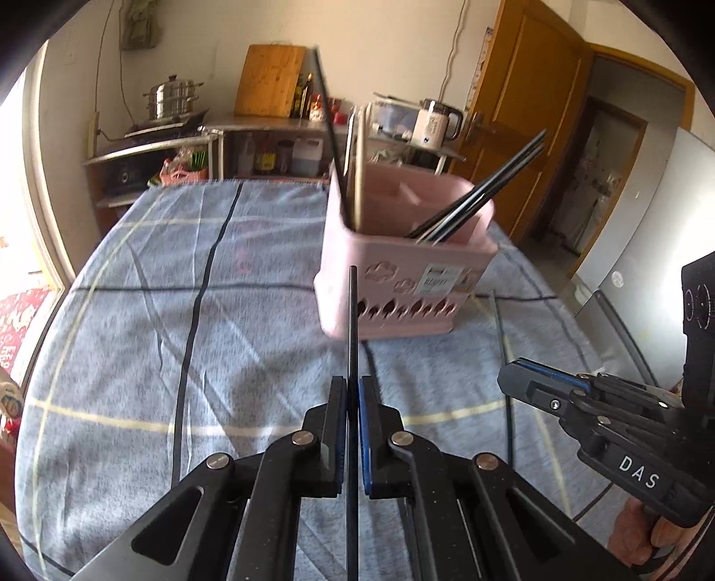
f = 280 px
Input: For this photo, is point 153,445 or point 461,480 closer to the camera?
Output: Point 461,480.
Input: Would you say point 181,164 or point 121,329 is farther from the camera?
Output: That's point 181,164.
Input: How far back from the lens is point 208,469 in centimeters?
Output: Estimated at 6.1 centimetres.
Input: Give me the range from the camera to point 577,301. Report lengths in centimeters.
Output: 197.3 centimetres.
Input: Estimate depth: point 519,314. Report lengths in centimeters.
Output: Somewhere near 33.8 centimetres.
